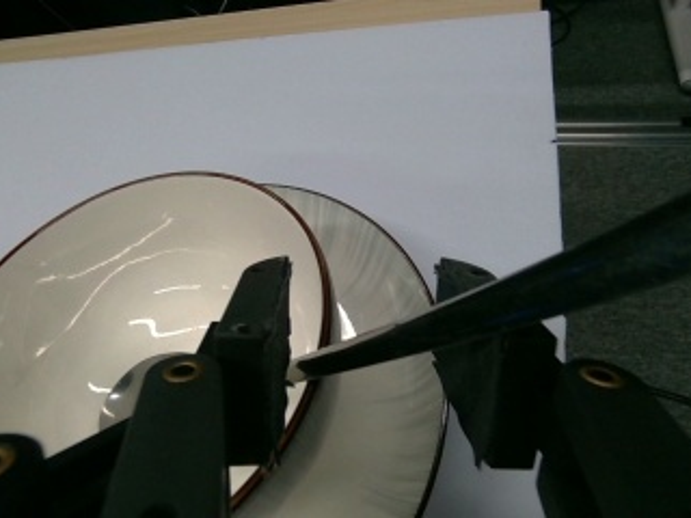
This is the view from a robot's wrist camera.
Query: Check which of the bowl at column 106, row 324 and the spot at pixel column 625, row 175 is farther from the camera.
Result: That's the spot at pixel column 625, row 175.
